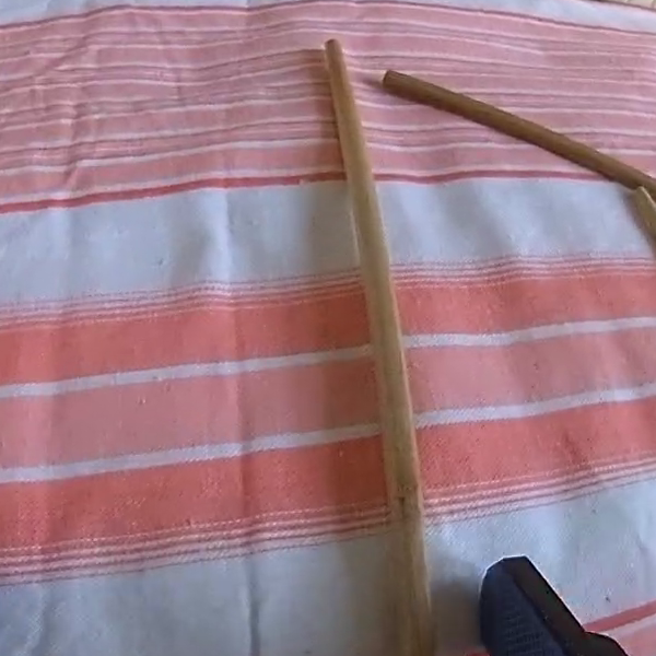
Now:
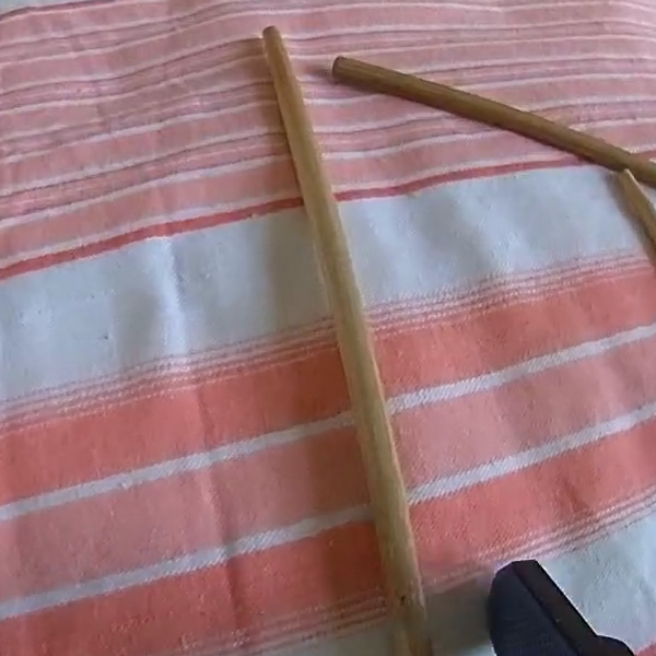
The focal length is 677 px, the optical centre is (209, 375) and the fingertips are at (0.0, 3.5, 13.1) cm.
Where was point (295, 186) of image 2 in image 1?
[340, 163]
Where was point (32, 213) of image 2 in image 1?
[110, 158]
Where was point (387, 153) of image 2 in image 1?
[424, 150]
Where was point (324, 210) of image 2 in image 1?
[362, 184]
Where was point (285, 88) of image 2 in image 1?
[340, 88]
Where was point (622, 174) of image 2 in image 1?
[639, 192]
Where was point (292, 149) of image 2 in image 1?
[340, 135]
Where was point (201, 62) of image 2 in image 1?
[270, 63]
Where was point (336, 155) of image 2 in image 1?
[378, 146]
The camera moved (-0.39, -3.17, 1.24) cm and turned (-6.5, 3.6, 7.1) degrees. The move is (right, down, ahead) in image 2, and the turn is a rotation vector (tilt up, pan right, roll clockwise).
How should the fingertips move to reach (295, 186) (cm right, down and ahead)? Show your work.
Same point in image 1: (340, 163)
Lens distortion: small
Without the rotation = (340, 163) rotated by (6.5, -3.6, -7.1) degrees = (268, 65)
Parallax in y = 65 - 186 = -121 px
Pixels from centre = 65 - 375 = -310 px
Depth = (focal length × move down - pixels from centre × move ahead) / parallax = (677 × (-3.17) - (-310) × 1.24) / (-121) = (-2146.09 - (-384.4)) / (-121) = -1761.69 / (-121) = 14.6 cm
Right of the camera = (x - centre x) × depth / focal length = (295 - 209) × 14.6 / 677 = 1.9 cm
Down from the camera = (y - centre y) × depth / focal length = (186 - 375) × 14.6 / 677 = -4.1 cm
Offset = (right, down, depth) - fingertips = (1.9, -4.1, 14.6) - (0.0, 3.5, 13.1) = (1.9, -7.6, 1.5) cm
Between the fingers? no
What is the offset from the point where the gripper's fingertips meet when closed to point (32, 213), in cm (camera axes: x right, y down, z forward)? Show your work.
Same point in image 1: (110, 158)
Lens distortion: small
Without the rotation = (110, 158) rotated by (6.5, -3.6, -7.1) degrees = (28, 84)
Parallax in y = 84 - 213 = -129 px
Pixels from centre = 84 - 375 = -291 px
Depth = (focal length × move down - pixels from centre × move ahead) / parallax = (677 × (-3.17) - (-291) × 1.24) / (-129) = (-2146.09 - (-360.84)) / (-129) = -1785.25 / (-129) = 13.8 cm
Right of the camera ≈ -3.8 cm
Down from the camera ≈ -3.5 cm
Offset = (right, down, depth) - fingertips = (-3.8, -3.5, 13.8) - (0.0, 3.5, 13.1) = (-3.8, -7.0, 0.7) cm
Between the fingers? no
